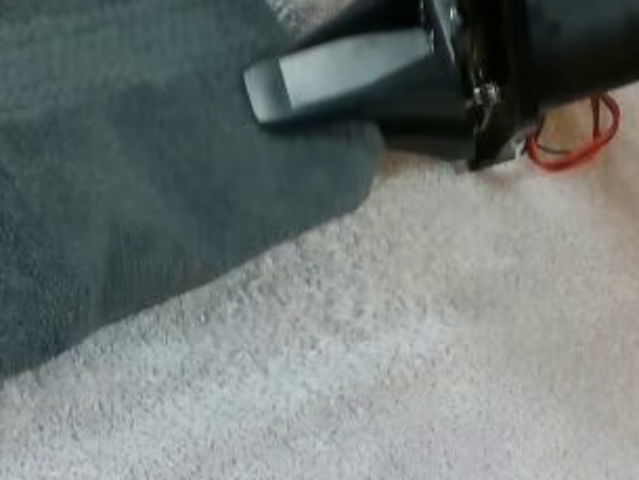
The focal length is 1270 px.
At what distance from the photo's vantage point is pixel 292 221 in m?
0.440

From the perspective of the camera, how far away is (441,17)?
40.7 centimetres

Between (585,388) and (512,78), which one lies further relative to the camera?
(585,388)

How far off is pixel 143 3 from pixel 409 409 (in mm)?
165

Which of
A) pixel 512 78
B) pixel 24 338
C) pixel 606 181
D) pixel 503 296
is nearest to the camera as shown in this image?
pixel 24 338

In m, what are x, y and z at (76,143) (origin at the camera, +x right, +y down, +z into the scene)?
(-0.073, -0.029, 0.388)

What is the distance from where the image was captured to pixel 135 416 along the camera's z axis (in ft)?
1.212

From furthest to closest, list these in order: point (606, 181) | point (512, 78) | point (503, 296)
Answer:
1. point (606, 181)
2. point (503, 296)
3. point (512, 78)

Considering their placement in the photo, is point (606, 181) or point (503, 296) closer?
point (503, 296)

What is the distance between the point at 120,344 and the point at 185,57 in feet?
0.359

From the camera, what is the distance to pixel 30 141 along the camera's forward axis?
1.234 ft

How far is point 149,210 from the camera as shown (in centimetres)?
39.6

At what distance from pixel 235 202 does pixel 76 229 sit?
65 millimetres

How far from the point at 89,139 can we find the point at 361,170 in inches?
4.35

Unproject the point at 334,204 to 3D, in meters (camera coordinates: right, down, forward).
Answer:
(0.005, -0.013, 0.457)

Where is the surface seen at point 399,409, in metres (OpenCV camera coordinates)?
(0.028, 0.059, 0.444)

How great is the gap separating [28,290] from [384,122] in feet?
0.483

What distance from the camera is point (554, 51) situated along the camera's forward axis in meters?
0.404

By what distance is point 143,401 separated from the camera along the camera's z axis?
0.373m

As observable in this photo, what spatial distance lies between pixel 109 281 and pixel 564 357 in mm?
219

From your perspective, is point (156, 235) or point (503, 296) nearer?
point (156, 235)

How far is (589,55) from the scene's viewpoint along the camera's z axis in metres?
0.406

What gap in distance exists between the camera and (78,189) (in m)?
0.381
